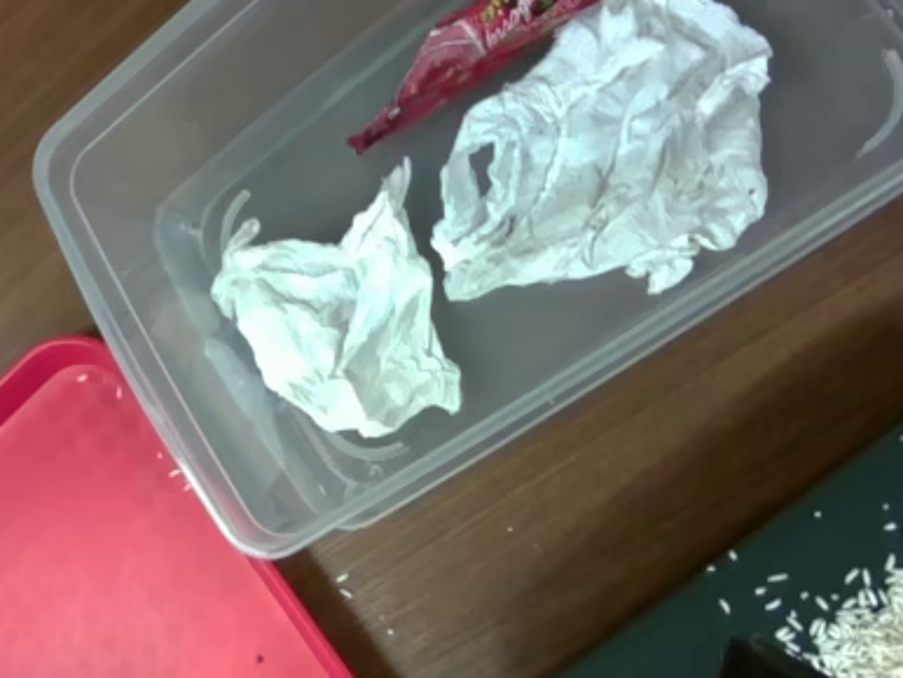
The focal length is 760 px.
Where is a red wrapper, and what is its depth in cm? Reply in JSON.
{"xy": [513, 17], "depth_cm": 31.1}
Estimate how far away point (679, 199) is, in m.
0.297
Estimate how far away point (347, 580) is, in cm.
35.3
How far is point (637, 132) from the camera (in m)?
0.299
